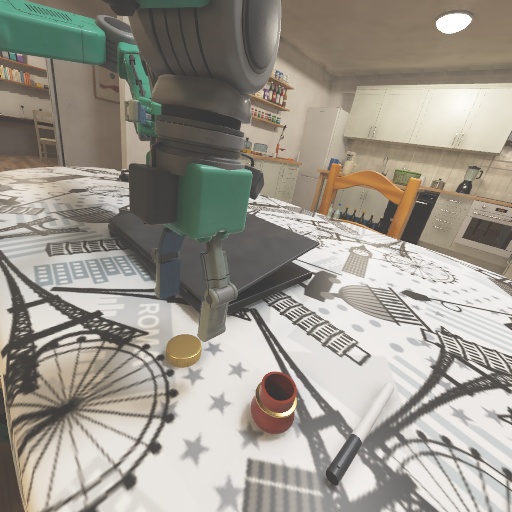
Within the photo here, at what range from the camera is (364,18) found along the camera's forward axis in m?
2.764

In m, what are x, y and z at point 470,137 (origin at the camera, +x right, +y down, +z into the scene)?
(2.918, -1.612, 3.387)

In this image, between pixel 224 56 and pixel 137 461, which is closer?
pixel 224 56

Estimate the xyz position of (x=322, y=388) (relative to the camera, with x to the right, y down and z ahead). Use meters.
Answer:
(0.069, 0.138, 0.259)

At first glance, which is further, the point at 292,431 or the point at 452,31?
the point at 452,31

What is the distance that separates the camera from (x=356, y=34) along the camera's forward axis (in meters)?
3.123

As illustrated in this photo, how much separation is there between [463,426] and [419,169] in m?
4.850

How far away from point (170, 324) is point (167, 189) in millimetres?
197

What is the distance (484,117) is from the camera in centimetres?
326.3

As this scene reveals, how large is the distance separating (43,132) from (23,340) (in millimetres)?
7475

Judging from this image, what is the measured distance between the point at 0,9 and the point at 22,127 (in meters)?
6.950

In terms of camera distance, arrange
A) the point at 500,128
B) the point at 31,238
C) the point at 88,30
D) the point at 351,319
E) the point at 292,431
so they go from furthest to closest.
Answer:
the point at 500,128, the point at 88,30, the point at 31,238, the point at 351,319, the point at 292,431

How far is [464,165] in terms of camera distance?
3714 millimetres

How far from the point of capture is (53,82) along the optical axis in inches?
132.06

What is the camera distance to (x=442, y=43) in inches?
116.73

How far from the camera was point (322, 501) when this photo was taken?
0.566 feet

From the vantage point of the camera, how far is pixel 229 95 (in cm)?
15.4

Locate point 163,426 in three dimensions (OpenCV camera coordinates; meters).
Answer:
(-0.074, 0.136, 0.199)

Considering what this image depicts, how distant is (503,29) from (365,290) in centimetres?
385.4

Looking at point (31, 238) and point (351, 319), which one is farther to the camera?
point (31, 238)

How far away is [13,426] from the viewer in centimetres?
18.8

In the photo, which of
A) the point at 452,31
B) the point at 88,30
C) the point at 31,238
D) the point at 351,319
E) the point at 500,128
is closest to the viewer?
the point at 351,319

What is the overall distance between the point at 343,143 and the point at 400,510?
5.298 m
